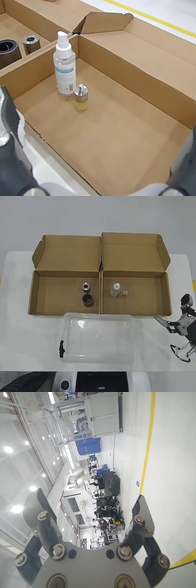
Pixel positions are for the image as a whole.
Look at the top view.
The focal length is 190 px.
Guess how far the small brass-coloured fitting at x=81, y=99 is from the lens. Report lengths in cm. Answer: It's about 35.6 cm away.
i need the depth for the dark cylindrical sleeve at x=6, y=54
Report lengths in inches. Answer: 14.6 in or so.
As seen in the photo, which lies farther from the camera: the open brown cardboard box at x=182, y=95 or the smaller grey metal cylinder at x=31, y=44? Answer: The smaller grey metal cylinder is the farther one.
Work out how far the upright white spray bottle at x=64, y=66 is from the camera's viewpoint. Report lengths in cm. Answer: Its depth is about 34.4 cm.
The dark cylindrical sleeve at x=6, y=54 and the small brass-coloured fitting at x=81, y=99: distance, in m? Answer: About 0.176 m.
